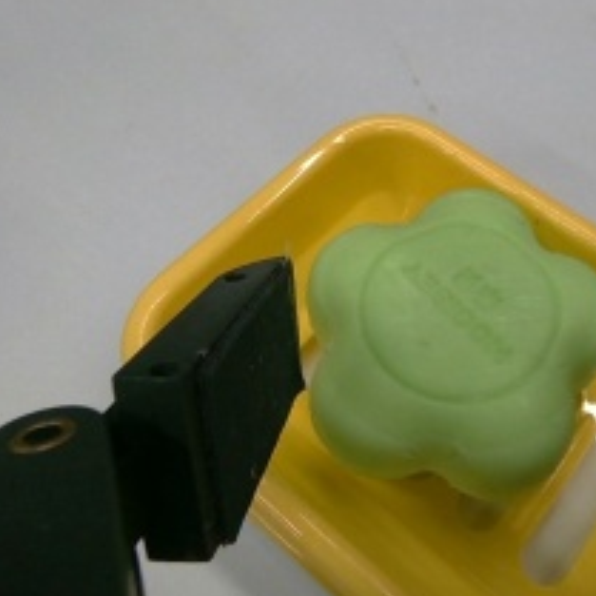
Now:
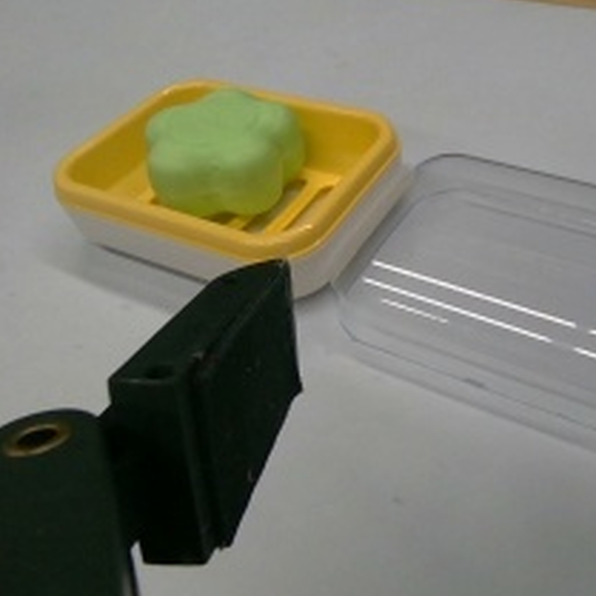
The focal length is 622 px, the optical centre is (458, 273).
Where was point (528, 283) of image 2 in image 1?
out of view
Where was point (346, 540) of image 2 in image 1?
out of view
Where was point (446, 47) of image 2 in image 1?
out of view
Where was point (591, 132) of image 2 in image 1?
out of view
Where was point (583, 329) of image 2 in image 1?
out of view
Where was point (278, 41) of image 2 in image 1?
out of view
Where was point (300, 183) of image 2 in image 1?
hidden
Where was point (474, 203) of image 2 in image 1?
out of view
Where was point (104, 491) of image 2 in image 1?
on the gripper
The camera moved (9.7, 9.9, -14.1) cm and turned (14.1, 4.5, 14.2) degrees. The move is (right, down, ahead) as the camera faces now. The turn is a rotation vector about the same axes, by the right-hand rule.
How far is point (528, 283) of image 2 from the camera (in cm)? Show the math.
In image 1: out of view, so can't triangulate
Depth by eye ≈ 24.3 cm
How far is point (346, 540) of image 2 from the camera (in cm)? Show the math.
In image 1: out of view, so can't triangulate
Depth by eye ≈ 17.8 cm
